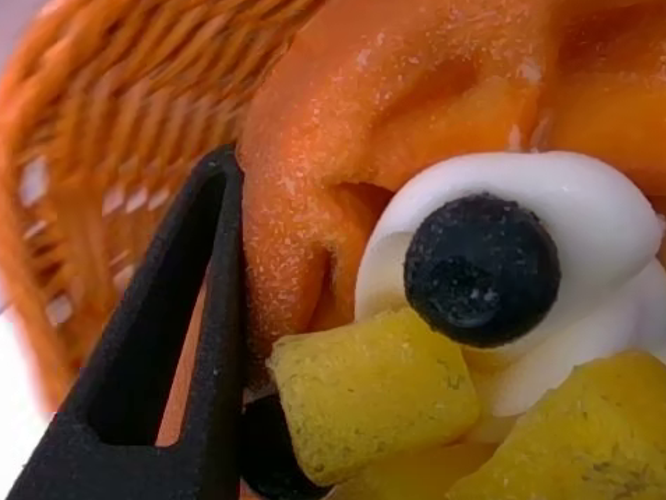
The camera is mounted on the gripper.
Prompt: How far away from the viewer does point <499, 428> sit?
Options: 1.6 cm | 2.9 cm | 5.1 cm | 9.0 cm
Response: 9.0 cm

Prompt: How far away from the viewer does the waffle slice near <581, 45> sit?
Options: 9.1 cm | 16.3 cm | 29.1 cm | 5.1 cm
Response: 9.1 cm

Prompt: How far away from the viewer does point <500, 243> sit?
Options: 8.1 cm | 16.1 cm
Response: 8.1 cm

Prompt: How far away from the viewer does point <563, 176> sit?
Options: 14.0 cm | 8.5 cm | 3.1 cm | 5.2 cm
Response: 8.5 cm

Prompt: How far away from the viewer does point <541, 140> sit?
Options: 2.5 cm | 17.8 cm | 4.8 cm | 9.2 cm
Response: 9.2 cm

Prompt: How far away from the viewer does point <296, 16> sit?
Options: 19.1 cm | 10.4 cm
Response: 19.1 cm

